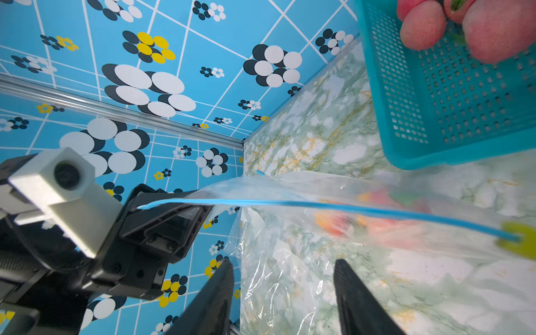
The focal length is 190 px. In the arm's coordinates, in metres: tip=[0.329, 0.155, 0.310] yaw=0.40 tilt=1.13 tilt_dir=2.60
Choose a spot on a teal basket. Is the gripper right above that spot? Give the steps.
Teal basket: pixel (455, 107)
Where the gripper would land: (444, 250)
Error right in the image ≈ 0.060 m
Error up in the image ≈ 0.191 m
Image right, in the arm's axes = (cos(yaw), sin(yaw)) = (cos(0.40), sin(0.40)) = (0.921, 0.389)
Image up, in the arm's axes = (-sin(yaw), cos(yaw)) = (-0.389, 0.921)
Move = error right × image right + error up × image up = 0.060 × (0.921, 0.389) + 0.191 × (-0.389, 0.921) = (-0.019, 0.199) m
New position = tip + move = (0.329, 0.155) + (-0.019, 0.199) = (0.310, 0.354) m
Distance to move = √((-0.019)² + 0.199²) = 0.200 m
Lined up (within 0.02 m)? 0.200 ≥ 0.02, so no
